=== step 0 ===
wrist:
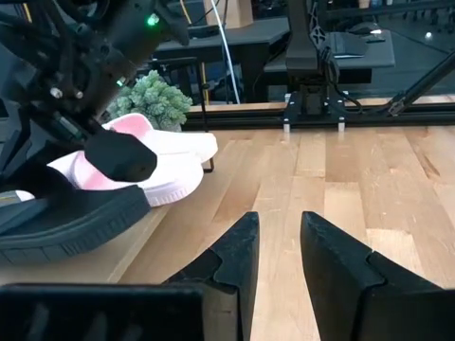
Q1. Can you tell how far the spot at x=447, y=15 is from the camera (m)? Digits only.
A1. 2.829

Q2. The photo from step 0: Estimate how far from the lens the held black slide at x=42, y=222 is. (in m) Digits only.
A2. 0.289

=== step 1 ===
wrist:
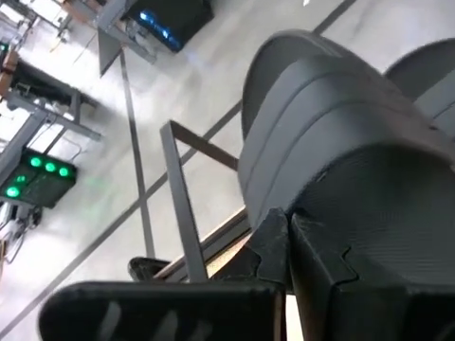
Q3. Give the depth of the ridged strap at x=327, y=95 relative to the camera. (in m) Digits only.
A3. 0.113

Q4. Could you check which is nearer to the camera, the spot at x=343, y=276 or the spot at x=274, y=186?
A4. spot at x=343, y=276

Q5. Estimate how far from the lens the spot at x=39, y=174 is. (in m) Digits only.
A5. 2.773

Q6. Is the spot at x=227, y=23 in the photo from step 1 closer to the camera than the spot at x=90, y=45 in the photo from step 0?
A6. No

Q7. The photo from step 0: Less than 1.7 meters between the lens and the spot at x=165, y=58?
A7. Yes

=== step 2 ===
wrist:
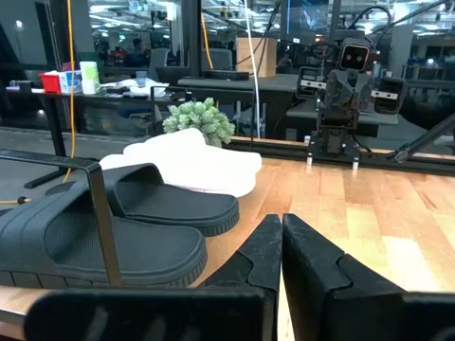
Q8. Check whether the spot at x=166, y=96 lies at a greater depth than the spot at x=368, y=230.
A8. Yes

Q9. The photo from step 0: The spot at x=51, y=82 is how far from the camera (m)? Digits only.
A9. 0.236

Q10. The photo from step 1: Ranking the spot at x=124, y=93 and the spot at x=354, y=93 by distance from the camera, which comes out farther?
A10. spot at x=124, y=93

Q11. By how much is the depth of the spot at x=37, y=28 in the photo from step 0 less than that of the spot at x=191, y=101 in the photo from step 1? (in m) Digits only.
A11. 1.910

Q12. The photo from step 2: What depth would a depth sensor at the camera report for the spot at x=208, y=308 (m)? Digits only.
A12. 0.034

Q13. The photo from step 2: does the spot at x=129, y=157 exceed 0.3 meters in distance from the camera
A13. Yes

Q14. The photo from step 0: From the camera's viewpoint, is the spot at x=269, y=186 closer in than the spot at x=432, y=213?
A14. No

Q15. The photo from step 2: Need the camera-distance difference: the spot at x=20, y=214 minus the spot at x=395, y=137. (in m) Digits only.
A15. -0.662

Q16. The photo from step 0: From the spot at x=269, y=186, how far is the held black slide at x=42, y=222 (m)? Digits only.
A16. 0.281

